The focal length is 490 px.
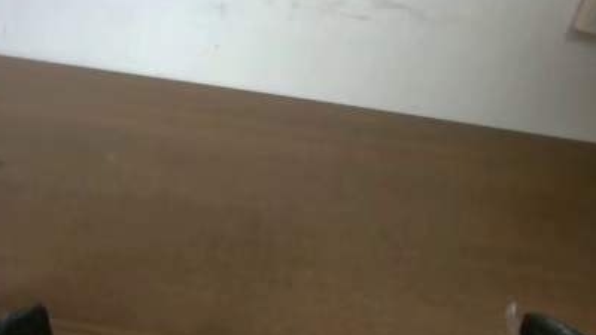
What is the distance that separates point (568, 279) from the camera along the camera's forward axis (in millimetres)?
394

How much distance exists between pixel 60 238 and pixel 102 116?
195mm

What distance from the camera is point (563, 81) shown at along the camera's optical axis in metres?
0.608

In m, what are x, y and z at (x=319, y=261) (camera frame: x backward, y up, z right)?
(-0.365, -0.070, 0.016)

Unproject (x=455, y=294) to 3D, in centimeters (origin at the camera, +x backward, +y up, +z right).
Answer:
(-35.9, -9.3, 11.5)

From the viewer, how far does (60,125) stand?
18.57 inches

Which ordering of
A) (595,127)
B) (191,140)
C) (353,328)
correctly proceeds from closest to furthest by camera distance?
1. (353,328)
2. (191,140)
3. (595,127)

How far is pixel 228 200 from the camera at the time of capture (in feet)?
1.350

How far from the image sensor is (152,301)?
30.8cm

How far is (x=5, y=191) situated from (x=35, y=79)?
22.6 cm

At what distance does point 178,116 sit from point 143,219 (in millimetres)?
183

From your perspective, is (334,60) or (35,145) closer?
(35,145)

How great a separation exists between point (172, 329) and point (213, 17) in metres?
0.397

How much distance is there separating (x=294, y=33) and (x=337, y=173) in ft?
0.664

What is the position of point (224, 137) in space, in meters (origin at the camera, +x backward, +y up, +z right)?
(-0.505, 0.031, -0.077)

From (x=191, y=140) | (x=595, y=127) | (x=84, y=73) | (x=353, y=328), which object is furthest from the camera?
(x=595, y=127)

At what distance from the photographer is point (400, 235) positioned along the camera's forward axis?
408 mm

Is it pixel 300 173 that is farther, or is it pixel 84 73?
pixel 84 73

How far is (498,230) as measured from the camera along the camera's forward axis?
438mm

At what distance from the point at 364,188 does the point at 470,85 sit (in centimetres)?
24.9

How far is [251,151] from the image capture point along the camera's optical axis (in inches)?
19.27

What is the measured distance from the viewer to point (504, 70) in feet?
1.980

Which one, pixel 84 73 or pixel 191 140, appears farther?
pixel 84 73
